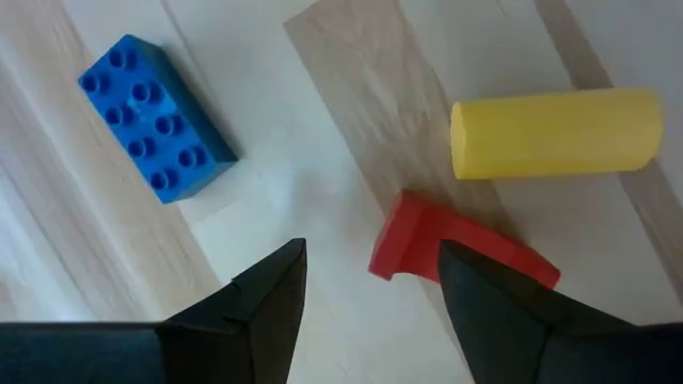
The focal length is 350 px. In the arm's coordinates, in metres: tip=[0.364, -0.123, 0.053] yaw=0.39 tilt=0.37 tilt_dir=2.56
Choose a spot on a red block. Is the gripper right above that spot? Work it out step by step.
Red block: pixel (425, 237)
Where the gripper would land: (382, 245)
Gap right in the picture ≈ 0.015 m
Gap up in the picture ≈ 0.002 m
Picture right, in the arm's axes = (cos(yaw), sin(yaw)) = (cos(0.39), sin(0.39)) = (0.925, 0.380)
Picture up, in the arm's axes = (-sin(yaw), cos(yaw)) = (-0.380, 0.925)
Move = gap right · picture right + gap up · picture up = 0.015 · (0.925, 0.380) + 0.002 · (-0.380, 0.925) = (0.013, 0.008) m
Goal = tip + move = (0.364, -0.123) + (0.013, 0.008) = (0.377, -0.115) m
Distance to move = √(0.013² + 0.008²) = 0.015 m
Lined up (within 0.02 m)? 0.015 < 0.02, so yes
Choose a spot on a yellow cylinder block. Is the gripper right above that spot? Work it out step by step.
Yellow cylinder block: pixel (553, 132)
Where the gripper would land: (382, 245)
Gap right in the picture ≈ 0.055 m
Gap up in the picture ≈ 0.039 m
Picture right, in the arm's axes = (cos(yaw), sin(yaw)) = (cos(0.39), sin(0.39)) = (0.925, 0.380)
Picture up, in the arm's axes = (-sin(yaw), cos(yaw)) = (-0.380, 0.925)
Move = gap right · picture right + gap up · picture up = 0.055 · (0.925, 0.380) + 0.039 · (-0.380, 0.925) = (0.036, 0.057) m
Goal = tip + move = (0.364, -0.123) + (0.036, 0.057) = (0.400, -0.066) m
Distance to move = √(0.036² + 0.057²) = 0.067 m
Lined up (within 0.02 m)? 0.067 ≥ 0.02, so no
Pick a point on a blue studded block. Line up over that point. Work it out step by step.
Blue studded block: pixel (157, 117)
Where the gripper would land: (382, 245)
Gap right in the picture ≈ -0.090 m
Gap up in the picture ≈ 0.050 m
Picture right, in the arm's axes = (cos(yaw), sin(yaw)) = (cos(0.39), sin(0.39)) = (0.925, 0.380)
Picture up, in the arm's axes = (-sin(yaw), cos(yaw)) = (-0.380, 0.925)
Move = gap right · picture right + gap up · picture up = -0.090 · (0.925, 0.380) + 0.050 · (-0.380, 0.925) = (-0.102, 0.012) m
Goal = tip + move = (0.364, -0.123) + (-0.102, 0.012) = (0.262, -0.111) m
Distance to move = √((-0.102)² + 0.012²) = 0.103 m
Already lined up (within 0.02 m)? 0.103 ≥ 0.02, so no
